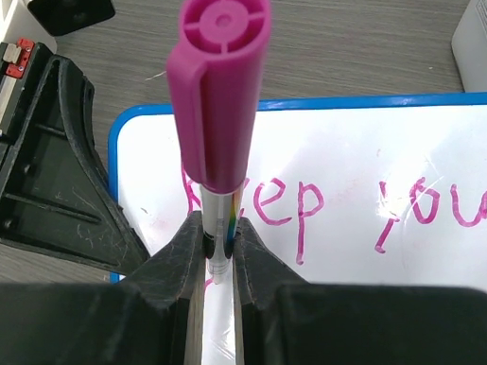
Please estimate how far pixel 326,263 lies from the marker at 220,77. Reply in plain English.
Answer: About 6.0 inches.
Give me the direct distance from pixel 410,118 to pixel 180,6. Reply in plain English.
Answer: roughly 12.6 inches
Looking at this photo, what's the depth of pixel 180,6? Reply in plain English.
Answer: 16.0 inches.
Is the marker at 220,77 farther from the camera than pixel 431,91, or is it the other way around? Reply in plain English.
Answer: I'd go with pixel 431,91.
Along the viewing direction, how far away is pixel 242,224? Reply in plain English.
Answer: The camera is 5.1 inches from pixel 242,224.
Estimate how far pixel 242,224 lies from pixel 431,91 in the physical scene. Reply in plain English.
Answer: Approximately 10.5 inches.
